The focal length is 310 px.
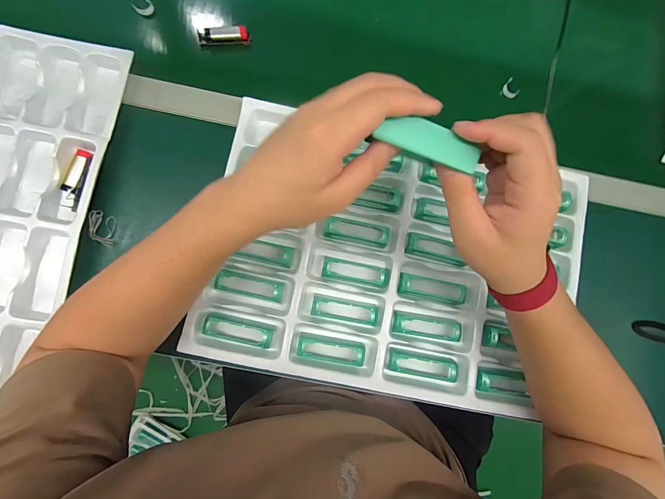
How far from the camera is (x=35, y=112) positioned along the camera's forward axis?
15.30 inches

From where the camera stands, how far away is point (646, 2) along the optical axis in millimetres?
530

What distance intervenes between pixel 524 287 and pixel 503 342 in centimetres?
16.0

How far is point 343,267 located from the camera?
1.304ft

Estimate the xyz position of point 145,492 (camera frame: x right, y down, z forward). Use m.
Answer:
(-0.115, 0.149, 0.193)

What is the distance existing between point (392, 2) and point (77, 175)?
0.548 m

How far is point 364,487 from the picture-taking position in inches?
10.11

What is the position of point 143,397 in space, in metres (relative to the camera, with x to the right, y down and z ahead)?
(-0.639, 0.502, 1.065)

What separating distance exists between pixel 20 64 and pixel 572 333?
0.685 m

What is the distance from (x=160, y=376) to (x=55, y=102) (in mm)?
963

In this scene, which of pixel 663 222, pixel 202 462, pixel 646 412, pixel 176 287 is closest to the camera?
pixel 202 462

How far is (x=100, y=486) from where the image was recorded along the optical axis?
0.182 metres

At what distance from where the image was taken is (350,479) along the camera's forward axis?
0.817 ft

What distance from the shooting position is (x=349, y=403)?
41.7 cm

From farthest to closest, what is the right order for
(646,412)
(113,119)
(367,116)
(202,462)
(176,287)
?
(113,119)
(646,412)
(176,287)
(202,462)
(367,116)

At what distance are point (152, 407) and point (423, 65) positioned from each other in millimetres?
1269

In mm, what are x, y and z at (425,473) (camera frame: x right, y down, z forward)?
(89, 215, 302)

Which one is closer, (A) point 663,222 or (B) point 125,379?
(B) point 125,379

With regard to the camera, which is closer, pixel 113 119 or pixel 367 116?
pixel 367 116

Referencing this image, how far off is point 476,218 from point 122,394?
12.41 inches

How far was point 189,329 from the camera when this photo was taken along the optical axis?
36.2cm

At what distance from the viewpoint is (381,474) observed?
0.274m

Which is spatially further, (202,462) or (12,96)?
(12,96)
